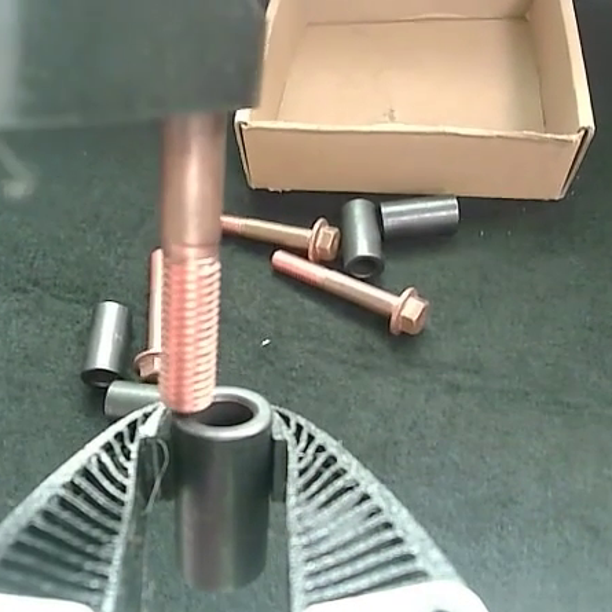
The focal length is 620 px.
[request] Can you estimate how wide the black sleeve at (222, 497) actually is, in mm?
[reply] ~20 mm
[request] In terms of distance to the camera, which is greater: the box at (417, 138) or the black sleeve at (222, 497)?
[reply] the box
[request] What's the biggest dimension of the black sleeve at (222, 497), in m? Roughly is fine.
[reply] ~0.04 m
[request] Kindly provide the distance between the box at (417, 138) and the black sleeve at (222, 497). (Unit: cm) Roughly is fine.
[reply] ~21 cm
